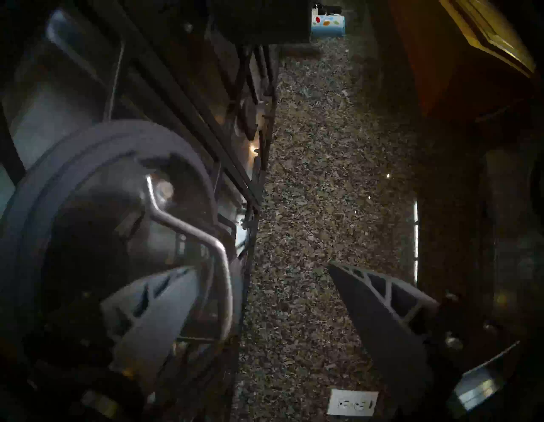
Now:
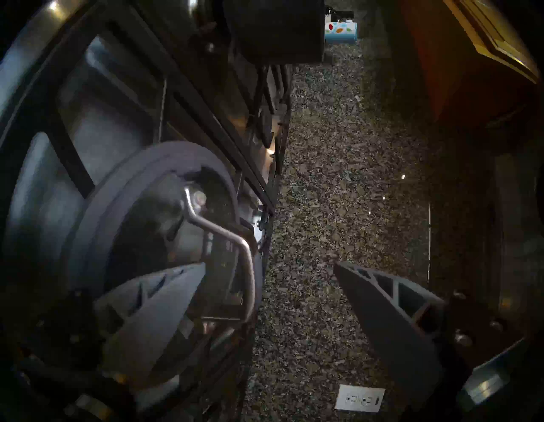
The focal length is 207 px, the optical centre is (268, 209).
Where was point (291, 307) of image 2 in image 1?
[278, 310]
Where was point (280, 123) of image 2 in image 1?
[264, 116]
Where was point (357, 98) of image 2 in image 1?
[344, 93]
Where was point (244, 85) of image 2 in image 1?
[224, 68]
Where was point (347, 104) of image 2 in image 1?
[335, 98]
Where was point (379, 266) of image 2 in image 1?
[369, 265]
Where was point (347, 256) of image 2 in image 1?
[337, 255]
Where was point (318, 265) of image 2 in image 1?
[305, 265]
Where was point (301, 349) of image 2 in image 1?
[290, 354]
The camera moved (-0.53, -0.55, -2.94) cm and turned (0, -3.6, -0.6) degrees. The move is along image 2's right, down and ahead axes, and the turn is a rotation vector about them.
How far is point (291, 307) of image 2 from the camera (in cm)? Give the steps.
In image 1: (278, 310)
Lens distortion: small
With the camera's turn undone = (278, 310) rotated by (0, 3.6, 0.6) degrees = (290, 311)
Disparity in y = 311 - 307 = 4 px, too small to triangulate
Estimated depth ≈ 50.2 cm
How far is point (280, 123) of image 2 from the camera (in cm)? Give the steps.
In image 1: (264, 116)
Lens distortion: small
With the camera's turn undone = (264, 116) rotated by (0, 3.6, 0.6) degrees = (278, 116)
Disparity in y = 116 - 123 = -7 px, too small to triangulate
Estimated depth ≈ 48.2 cm
